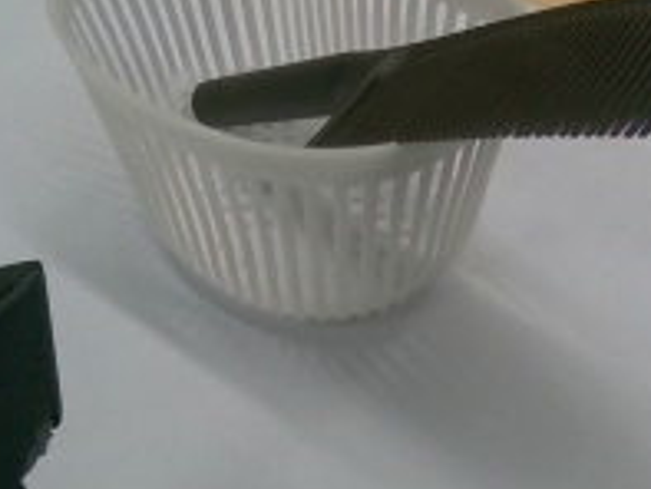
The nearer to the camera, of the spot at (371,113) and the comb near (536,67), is the comb near (536,67).
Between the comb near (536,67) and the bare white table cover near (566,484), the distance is 125 mm.
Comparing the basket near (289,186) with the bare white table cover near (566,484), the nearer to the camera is the basket.
